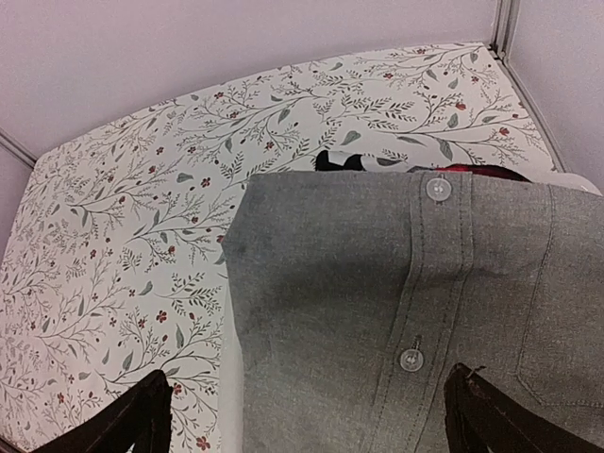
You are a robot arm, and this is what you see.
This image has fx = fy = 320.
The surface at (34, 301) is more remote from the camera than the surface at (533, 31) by 9 centimetres.
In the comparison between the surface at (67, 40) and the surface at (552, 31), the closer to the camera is the surface at (552, 31).
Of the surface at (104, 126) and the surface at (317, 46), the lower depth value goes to the surface at (317, 46).
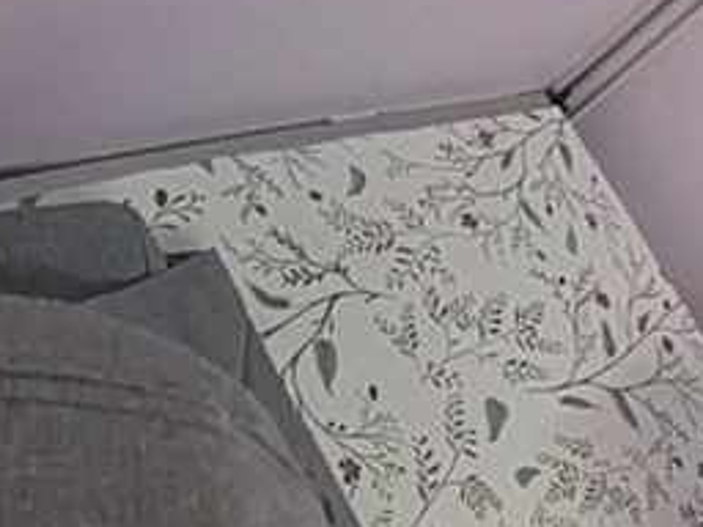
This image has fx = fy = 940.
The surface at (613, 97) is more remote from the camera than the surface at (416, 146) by 18 centimetres.
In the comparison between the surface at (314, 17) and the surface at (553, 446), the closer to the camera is the surface at (314, 17).
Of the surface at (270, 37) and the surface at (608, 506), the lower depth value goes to the surface at (270, 37).
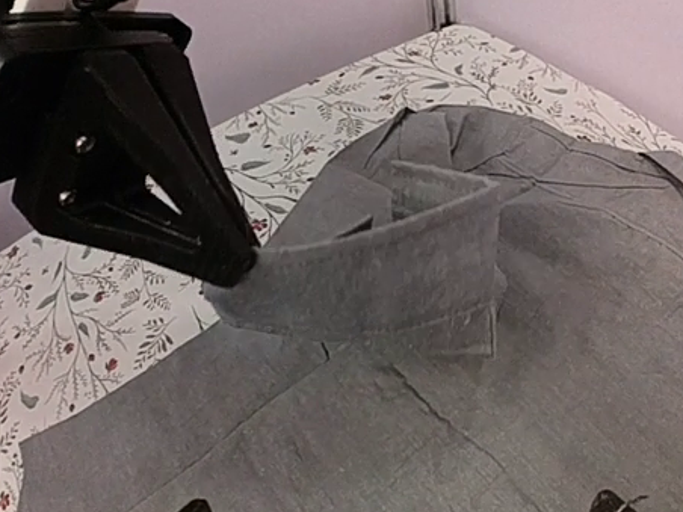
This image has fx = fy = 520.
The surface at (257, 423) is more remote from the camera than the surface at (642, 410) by 5 centimetres.
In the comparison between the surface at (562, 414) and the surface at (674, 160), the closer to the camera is the surface at (562, 414).
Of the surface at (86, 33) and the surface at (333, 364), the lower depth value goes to the surface at (86, 33).
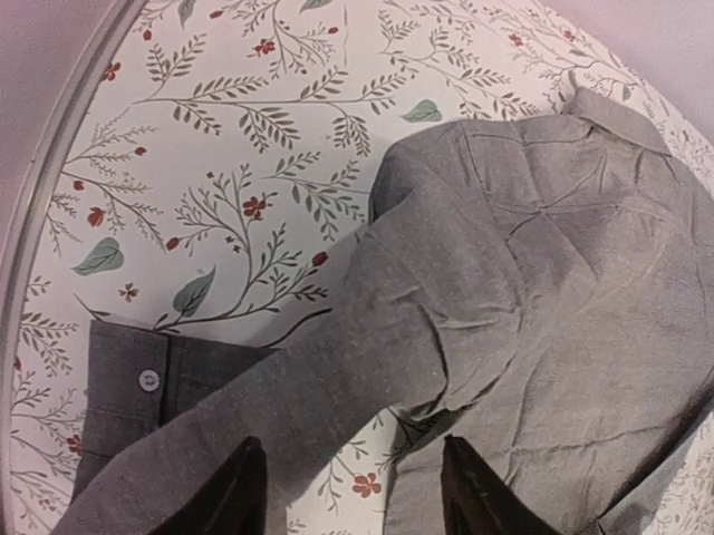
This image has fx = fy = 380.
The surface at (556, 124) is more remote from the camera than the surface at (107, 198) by 9 centimetres.
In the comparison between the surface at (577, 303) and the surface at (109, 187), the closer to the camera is the surface at (109, 187).
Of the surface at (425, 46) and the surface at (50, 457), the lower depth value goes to the surface at (50, 457).
